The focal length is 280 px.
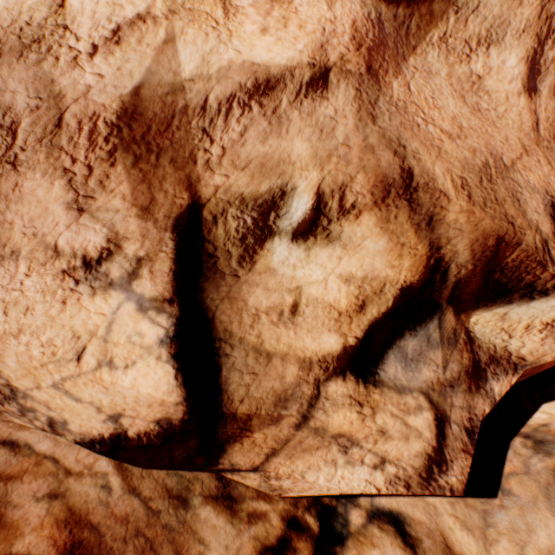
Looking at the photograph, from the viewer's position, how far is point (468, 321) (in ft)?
10.2

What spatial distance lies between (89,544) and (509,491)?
4.49m

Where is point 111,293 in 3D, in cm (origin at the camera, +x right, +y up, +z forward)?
(-121, -12, 203)

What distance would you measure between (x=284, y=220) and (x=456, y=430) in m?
2.64

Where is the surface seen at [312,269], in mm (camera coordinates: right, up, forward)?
(311, 73, 2459)

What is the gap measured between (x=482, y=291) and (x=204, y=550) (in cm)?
346

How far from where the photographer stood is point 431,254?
251 cm

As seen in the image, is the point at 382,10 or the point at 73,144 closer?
the point at 73,144

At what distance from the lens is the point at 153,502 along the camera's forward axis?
2416 mm

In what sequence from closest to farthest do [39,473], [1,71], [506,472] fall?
[1,71], [39,473], [506,472]

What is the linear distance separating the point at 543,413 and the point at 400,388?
321 centimetres

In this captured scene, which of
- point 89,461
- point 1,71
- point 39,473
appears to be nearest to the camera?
point 1,71

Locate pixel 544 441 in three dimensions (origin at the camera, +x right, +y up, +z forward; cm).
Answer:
(356, -219, 371)

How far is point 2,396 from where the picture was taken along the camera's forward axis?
7.29ft

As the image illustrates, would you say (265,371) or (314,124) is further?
(265,371)

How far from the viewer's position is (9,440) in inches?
94.8

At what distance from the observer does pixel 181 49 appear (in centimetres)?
204

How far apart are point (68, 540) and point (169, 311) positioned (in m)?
1.75

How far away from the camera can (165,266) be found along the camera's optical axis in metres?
2.14

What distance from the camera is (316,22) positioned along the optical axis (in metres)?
2.23

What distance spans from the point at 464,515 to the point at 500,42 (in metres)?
5.45

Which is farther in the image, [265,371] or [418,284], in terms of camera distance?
[418,284]

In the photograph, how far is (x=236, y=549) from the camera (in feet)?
7.70
